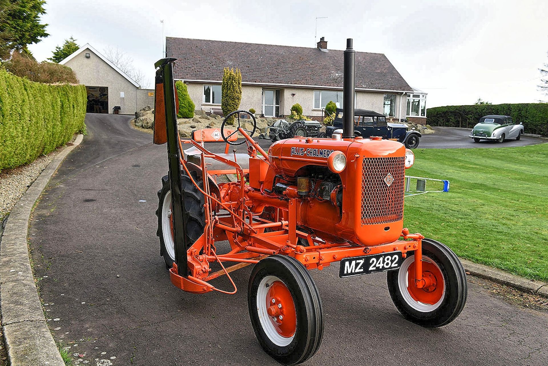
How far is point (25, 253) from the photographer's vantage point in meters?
5.27

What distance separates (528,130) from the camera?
30.6m

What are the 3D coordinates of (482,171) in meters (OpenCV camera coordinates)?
(6.45, -0.37, 14.21)

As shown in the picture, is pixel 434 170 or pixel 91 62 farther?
pixel 91 62

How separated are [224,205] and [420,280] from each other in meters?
1.88

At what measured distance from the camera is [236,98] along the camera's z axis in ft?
85.1

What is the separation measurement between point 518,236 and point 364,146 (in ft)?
13.7

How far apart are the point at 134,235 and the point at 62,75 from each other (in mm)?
16943

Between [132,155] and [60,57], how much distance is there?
36.9 meters

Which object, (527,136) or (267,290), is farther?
(527,136)

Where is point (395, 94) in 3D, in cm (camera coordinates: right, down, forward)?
(885, -646, 3350)

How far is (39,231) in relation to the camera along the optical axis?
6.35 meters

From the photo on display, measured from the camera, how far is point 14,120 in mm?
9578

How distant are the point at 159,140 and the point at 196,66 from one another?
1057 inches

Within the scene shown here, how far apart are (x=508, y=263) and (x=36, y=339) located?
479 centimetres

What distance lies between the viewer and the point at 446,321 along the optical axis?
12.3 feet

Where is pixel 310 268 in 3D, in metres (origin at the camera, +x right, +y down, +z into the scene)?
(0.28, 0.66, 3.53)

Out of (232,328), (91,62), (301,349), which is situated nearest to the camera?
(301,349)

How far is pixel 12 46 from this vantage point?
18.1 meters

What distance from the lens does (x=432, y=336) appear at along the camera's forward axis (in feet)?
12.3

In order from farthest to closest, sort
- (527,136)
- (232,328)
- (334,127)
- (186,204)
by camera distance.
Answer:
(527,136)
(334,127)
(186,204)
(232,328)

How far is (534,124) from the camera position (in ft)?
98.6

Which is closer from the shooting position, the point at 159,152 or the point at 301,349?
the point at 301,349
